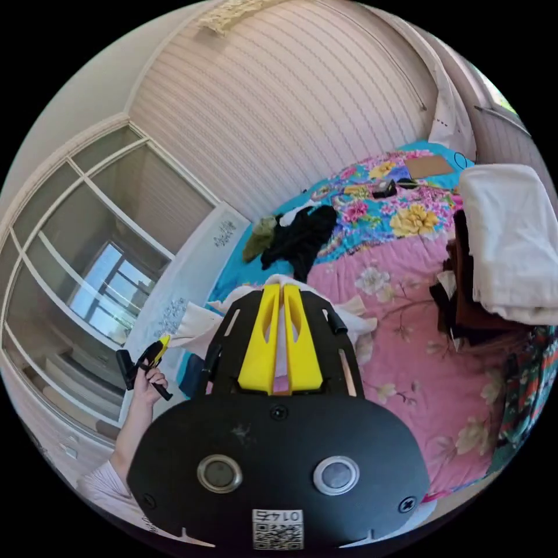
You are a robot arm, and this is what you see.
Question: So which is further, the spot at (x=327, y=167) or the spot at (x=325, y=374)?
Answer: The spot at (x=327, y=167).

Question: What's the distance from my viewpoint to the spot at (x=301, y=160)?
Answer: Around 1.29 metres.

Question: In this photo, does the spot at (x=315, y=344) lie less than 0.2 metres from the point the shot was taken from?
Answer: Yes.

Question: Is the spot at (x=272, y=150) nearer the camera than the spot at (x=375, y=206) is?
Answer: No.

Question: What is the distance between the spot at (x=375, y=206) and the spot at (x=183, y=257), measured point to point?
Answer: Around 1.50 metres.

